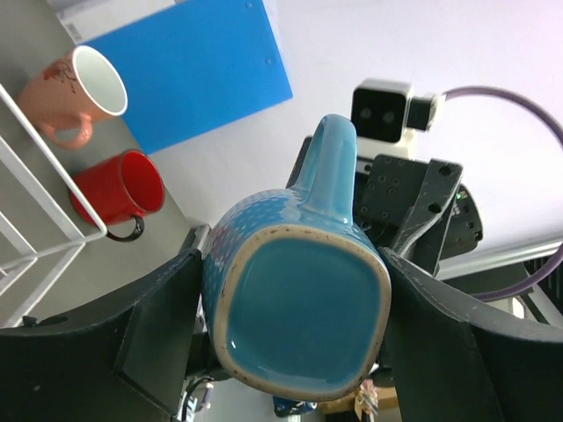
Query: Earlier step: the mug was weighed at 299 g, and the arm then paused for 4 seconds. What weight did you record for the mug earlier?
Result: 299 g.
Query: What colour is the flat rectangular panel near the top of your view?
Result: The flat panel is blue.
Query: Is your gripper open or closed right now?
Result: Closed around a mug.
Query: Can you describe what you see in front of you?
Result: A glazed blue mug is held between black gripper fingers, with its rounded-square mouth facing the camera. To the left, a red mug and a pinkish-orange mug are on a grey surface beside a white wire rack. A blue panel, pale walls and parts of a dark robotic device with a purple cable are in the background.
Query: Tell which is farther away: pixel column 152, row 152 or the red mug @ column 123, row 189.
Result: pixel column 152, row 152
